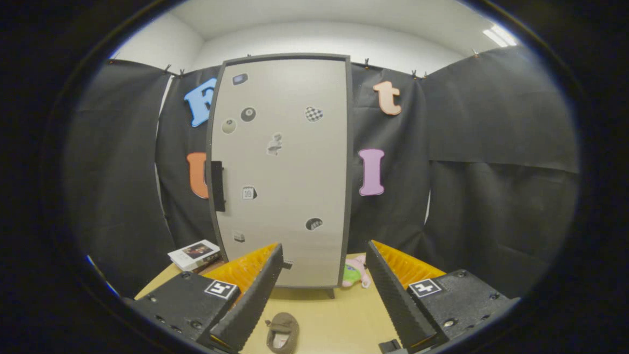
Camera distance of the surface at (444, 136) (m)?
0.682 metres.
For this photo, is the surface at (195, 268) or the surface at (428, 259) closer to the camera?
The surface at (195, 268).
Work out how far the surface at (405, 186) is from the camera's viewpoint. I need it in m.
0.957 metres.
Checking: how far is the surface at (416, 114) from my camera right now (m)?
0.843 metres.
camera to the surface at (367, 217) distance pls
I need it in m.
0.998 metres.
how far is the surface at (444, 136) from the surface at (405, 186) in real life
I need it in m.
0.425 metres.
